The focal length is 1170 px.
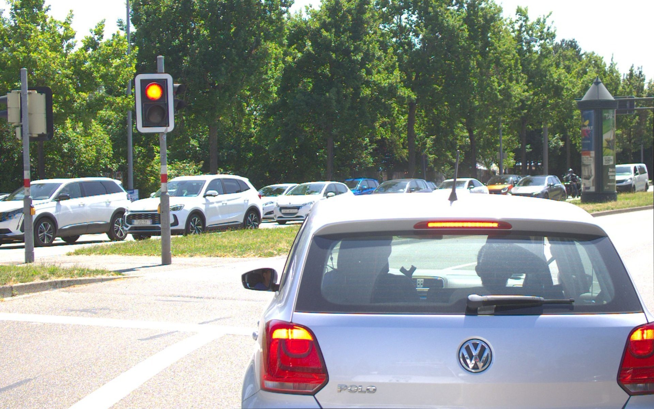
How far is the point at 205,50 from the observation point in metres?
43.8

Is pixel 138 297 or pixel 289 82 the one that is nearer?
pixel 138 297

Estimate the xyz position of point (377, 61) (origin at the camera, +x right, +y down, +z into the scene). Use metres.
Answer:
(2.46, -6.42, 54.53)

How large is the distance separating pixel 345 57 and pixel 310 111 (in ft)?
9.99

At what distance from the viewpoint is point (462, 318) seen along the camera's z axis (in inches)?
157

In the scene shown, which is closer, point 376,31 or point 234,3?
point 234,3

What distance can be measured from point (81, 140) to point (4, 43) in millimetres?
8763

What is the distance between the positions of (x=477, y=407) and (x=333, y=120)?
5039cm

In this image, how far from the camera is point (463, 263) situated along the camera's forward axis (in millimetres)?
4042

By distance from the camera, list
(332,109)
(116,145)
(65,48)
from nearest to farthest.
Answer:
(65,48), (116,145), (332,109)

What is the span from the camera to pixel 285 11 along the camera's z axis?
148ft

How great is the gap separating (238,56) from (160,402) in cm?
3696

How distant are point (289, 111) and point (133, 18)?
433 inches

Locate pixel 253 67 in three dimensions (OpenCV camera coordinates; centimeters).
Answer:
(-276, -505, 4490)

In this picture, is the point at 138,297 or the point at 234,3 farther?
the point at 234,3

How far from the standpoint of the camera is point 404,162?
262ft

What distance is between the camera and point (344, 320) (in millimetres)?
4065

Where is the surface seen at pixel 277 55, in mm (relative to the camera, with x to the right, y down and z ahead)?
(-1813, -5546, 44997)

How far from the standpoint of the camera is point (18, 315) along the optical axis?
13.0 metres

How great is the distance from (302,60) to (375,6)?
15.2ft

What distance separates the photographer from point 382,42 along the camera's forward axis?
179ft

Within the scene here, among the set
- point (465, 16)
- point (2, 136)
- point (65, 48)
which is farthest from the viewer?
point (465, 16)

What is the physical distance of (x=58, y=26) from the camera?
37.4 metres
